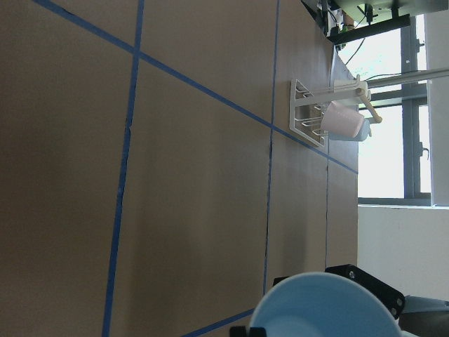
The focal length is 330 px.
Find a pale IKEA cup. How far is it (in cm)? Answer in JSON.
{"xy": [342, 121], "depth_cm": 77.1}
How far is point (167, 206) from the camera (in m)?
0.474
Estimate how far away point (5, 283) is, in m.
0.302
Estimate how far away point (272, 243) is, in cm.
74.1
